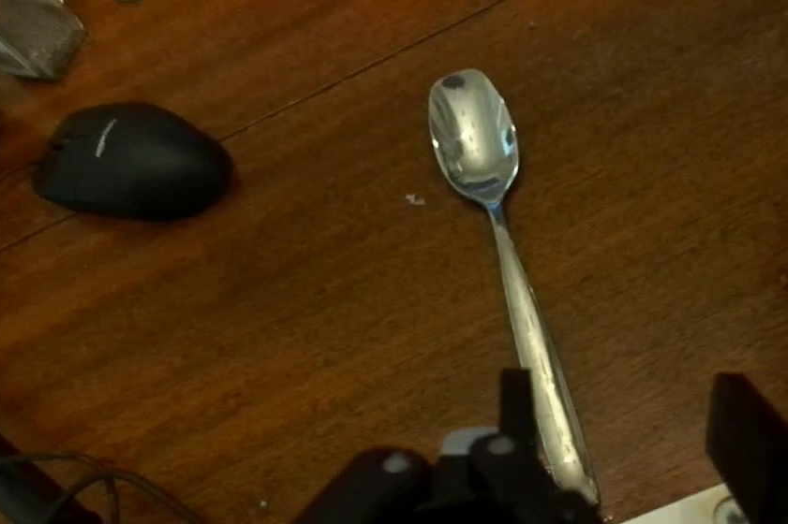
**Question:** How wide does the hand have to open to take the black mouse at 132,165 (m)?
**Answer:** Probably around 0.058 metres.

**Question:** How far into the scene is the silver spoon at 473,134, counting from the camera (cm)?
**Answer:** 30.9 centimetres.

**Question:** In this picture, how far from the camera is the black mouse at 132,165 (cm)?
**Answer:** Somewhere near 33.8 centimetres.

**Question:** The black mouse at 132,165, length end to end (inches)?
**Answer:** My estimate is 3.7 inches.

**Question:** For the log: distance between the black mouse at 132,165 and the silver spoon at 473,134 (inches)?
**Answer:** About 6.7 inches, straight-line.

